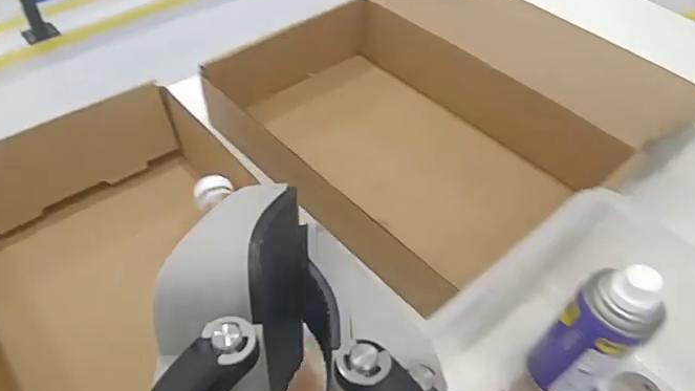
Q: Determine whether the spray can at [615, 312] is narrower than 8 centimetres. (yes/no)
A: yes
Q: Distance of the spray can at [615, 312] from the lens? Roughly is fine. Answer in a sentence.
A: The spray can at [615, 312] is at a depth of 26 centimetres.
